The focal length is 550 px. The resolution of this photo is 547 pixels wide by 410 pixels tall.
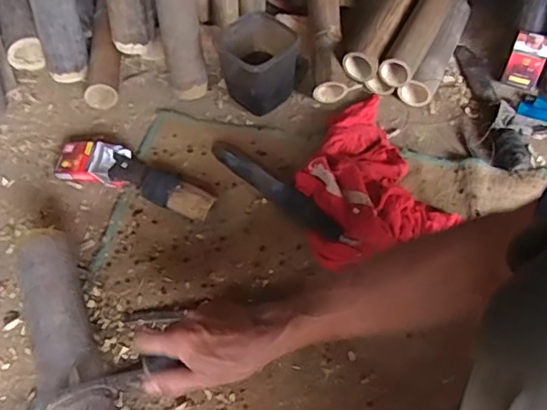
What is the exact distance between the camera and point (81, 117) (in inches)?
35.84

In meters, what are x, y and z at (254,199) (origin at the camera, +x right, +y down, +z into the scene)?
(-0.027, -0.009, 0.820)

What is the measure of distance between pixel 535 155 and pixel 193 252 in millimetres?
556

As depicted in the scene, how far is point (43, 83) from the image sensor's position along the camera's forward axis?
95.7cm

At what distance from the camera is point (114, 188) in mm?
835

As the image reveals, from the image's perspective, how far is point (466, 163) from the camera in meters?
0.84

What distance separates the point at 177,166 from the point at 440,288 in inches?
20.58

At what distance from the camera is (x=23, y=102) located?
3.081 ft

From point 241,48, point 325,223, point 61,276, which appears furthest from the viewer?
point 241,48

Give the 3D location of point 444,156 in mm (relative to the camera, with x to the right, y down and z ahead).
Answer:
(278, -80, 878)

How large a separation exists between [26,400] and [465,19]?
36.84 inches

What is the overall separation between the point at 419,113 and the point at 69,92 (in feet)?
1.98

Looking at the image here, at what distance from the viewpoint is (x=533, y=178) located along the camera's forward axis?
2.716ft

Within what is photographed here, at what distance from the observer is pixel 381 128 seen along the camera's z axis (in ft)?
2.96

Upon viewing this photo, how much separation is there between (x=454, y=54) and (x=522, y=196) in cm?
32.7

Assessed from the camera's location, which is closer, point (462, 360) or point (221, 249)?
point (462, 360)

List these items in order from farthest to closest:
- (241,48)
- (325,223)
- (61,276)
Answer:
1. (241,48)
2. (325,223)
3. (61,276)

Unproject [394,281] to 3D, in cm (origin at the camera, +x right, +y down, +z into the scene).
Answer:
(10.4, 6.5, 46.7)

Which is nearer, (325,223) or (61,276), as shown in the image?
(61,276)

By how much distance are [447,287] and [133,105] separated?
0.66 metres

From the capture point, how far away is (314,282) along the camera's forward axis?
733 millimetres

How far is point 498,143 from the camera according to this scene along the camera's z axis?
0.85 meters
